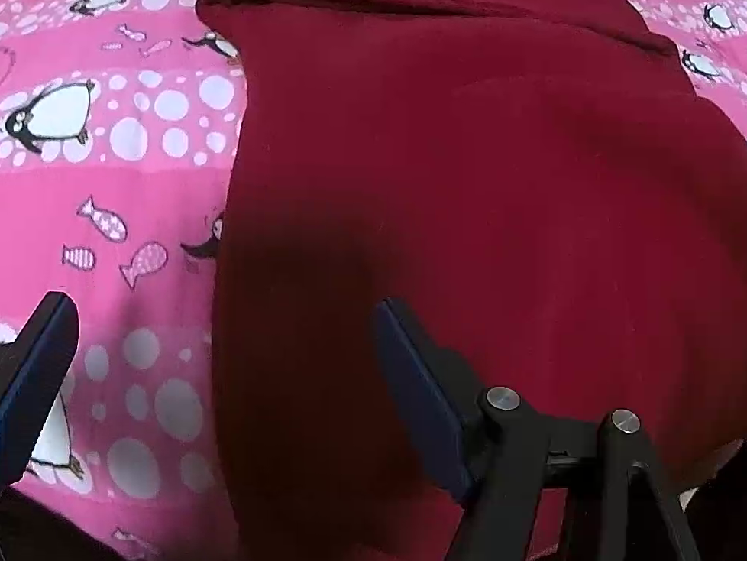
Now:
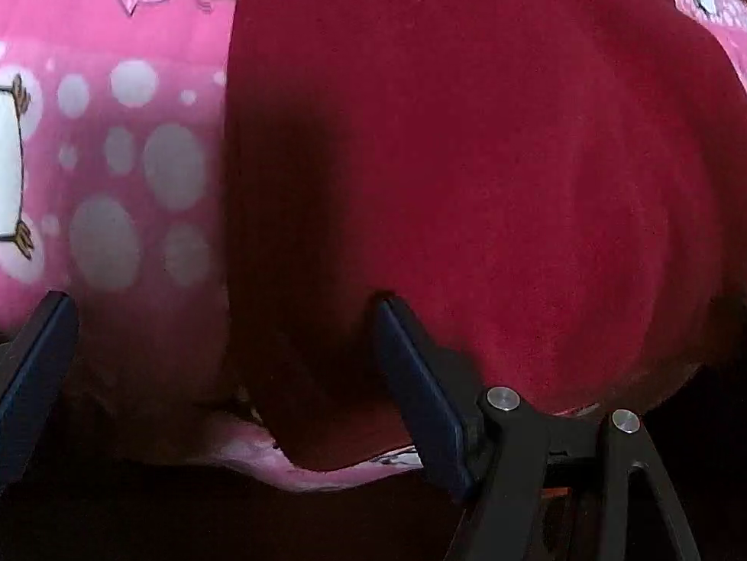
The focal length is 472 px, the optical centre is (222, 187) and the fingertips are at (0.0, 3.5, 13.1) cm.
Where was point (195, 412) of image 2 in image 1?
out of view
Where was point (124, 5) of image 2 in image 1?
[127, 279]
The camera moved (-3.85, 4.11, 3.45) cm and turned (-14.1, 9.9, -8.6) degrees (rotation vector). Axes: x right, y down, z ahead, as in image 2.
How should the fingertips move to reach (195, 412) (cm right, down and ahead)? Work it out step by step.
In image 1: out of view, so can't triangulate
Estimated depth: about 14.3 cm
Right of the camera: about -0.9 cm
Down from the camera: about 7.4 cm
Offset = (right, down, depth) - fingertips = (-0.9, 7.4, 14.3) - (0.0, 3.5, 13.1) = (-0.9, 3.9, 1.2) cm
Would the fingertips close on that exact spot? no
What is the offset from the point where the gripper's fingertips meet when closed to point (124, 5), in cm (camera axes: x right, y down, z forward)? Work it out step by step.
In image 1: (127, 279)
Lens distortion: too large to triangulate
Estimated depth: about 13.7 cm
Right of the camera: about -3.0 cm
Down from the camera: about -5.7 cm
Offset = (right, down, depth) - fingertips = (-3.0, -5.7, 13.7) - (0.0, 3.5, 13.1) = (-3.0, -9.2, 0.6) cm
Would the fingertips close on that exact spot? no
